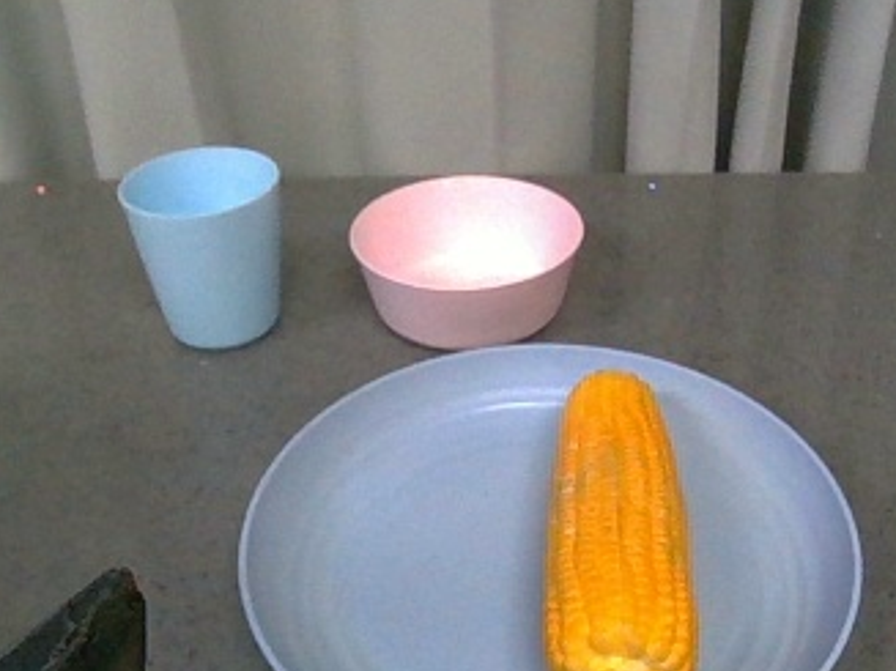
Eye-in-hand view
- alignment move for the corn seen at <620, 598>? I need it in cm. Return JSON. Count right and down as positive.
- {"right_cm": 2.9, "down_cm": 17.0}
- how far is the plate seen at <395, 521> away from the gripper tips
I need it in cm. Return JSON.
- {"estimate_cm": 33.9}
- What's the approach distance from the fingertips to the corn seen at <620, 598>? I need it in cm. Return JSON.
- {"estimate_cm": 18.2}
